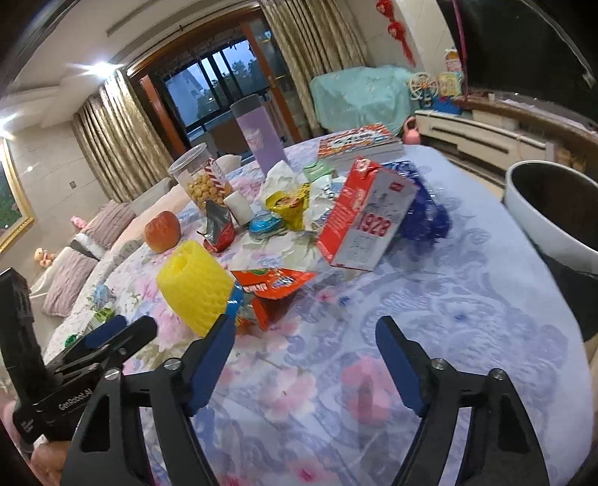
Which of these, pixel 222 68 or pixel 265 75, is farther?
pixel 222 68

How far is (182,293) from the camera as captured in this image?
0.18 meters

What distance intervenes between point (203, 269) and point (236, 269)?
6.5 cm

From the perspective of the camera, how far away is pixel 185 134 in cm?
284.7

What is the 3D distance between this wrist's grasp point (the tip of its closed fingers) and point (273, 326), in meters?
0.06

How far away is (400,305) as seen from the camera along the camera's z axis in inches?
5.92

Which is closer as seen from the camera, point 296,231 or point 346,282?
point 346,282

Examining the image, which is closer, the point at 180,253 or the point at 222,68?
the point at 180,253

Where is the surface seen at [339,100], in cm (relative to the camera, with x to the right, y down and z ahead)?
(29.9, -134.0, 164.0)

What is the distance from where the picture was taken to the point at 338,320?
16.1 cm

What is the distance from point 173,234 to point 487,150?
1.51m

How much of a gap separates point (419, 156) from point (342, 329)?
0.31 meters

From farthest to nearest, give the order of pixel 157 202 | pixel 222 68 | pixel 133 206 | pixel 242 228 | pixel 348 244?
pixel 222 68 → pixel 133 206 → pixel 157 202 → pixel 242 228 → pixel 348 244

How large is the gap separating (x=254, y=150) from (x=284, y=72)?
99.16 inches

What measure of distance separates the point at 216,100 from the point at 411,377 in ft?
13.81

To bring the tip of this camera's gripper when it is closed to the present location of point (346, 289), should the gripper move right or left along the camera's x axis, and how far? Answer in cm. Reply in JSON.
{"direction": "right", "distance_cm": 3.3}

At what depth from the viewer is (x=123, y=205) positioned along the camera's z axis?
1.97m

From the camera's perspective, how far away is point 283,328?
0.571ft

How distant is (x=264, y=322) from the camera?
18.0 centimetres

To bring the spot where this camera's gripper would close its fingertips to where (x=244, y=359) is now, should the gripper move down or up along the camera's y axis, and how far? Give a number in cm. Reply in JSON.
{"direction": "down", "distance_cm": 4.4}

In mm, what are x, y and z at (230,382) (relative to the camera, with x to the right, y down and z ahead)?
(-56, 96, 151)

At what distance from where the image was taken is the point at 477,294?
0.413 feet

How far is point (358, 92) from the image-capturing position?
4.995 ft

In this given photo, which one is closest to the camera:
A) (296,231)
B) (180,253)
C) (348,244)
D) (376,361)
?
(376,361)

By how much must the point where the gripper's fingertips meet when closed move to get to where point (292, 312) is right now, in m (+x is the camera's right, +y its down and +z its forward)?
(-0.011, 0.009, 0.054)

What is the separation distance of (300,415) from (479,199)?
246 mm

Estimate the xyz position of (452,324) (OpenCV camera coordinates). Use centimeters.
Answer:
(9.5, 4.4, 12.2)
